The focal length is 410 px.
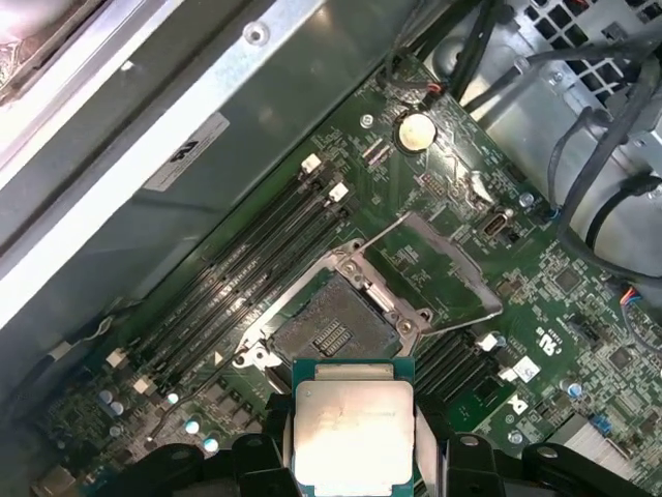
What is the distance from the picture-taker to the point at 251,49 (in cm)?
8.1

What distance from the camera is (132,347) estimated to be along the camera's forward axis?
0.754 feet

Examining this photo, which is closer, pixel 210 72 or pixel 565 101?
pixel 210 72

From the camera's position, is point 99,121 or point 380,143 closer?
point 99,121

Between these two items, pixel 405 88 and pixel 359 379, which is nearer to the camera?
pixel 359 379

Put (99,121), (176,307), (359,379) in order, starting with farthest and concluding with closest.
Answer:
(176,307) > (359,379) > (99,121)

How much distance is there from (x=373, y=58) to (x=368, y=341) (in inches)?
6.07

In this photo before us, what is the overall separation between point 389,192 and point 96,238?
0.511ft

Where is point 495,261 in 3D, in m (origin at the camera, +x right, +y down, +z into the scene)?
(0.096, 0.005, 0.238)

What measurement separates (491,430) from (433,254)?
0.113 m

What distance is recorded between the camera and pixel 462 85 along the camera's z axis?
238 millimetres

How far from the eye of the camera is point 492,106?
0.245 meters

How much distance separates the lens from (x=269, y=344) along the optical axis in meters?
0.233

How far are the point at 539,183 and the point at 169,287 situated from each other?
22.9 cm

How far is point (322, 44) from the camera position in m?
0.134

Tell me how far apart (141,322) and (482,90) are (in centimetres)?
24.4

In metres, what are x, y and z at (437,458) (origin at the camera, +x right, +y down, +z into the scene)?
(0.029, 0.056, 0.112)

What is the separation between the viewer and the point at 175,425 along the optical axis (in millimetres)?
241

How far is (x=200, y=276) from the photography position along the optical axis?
23.3 centimetres

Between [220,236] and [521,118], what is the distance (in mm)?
192

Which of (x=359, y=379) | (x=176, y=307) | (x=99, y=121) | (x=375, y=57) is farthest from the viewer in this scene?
(x=176, y=307)

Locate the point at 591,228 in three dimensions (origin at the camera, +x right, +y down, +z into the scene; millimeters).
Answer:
(156, -15, 243)

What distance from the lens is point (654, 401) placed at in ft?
0.809
